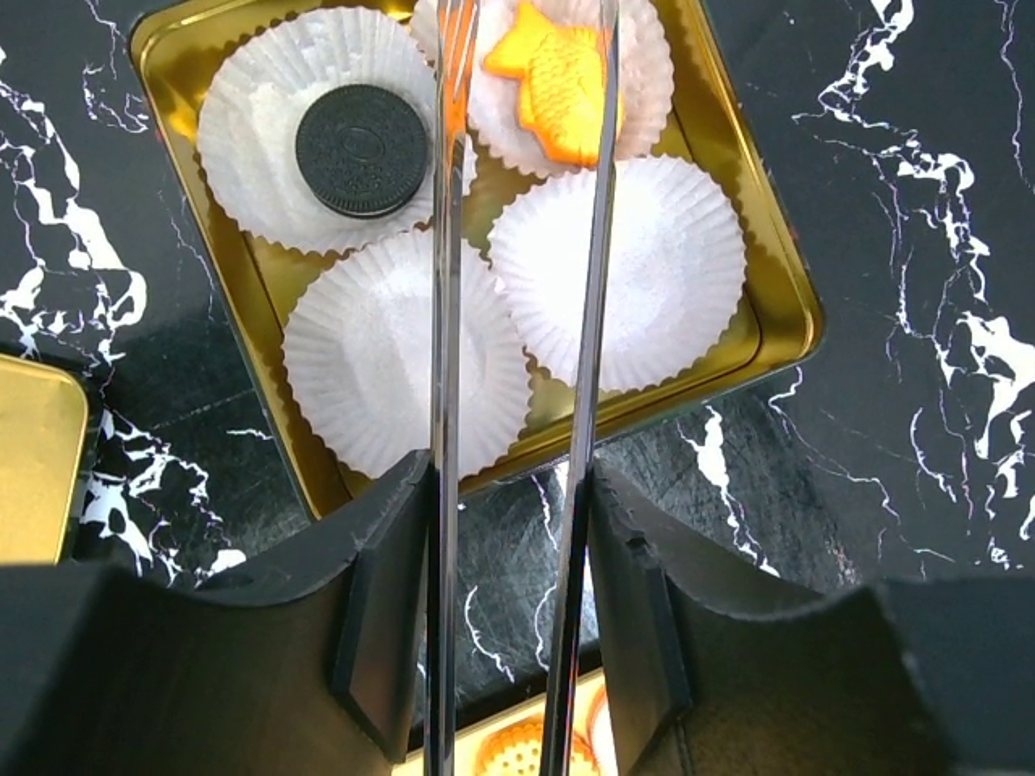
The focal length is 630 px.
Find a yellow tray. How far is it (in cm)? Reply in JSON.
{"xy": [181, 44], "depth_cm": 20.2}
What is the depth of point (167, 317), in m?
0.237
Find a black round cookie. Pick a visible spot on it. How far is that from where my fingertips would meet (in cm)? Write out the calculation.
Where the fingertips would meet: at (511, 475), depth ~ 14.9 cm
Black round cookie: at (361, 138), depth ~ 22.1 cm
Ahead = object depth - fingertip depth = 22.1 - 14.9 = 7.2 cm
Right of the fingertips ~ -5.4 cm
Down from the fingertips ~ -10.9 cm
Total distance = sqrt(ahead**2 + right**2 + down**2) = sqrt(7.2**2 + (-5.4)**2 + (-10.9)**2) = 14.1 cm
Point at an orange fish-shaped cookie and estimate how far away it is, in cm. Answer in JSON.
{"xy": [555, 60], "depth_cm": 22.0}
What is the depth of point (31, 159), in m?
0.234
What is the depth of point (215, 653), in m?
0.047
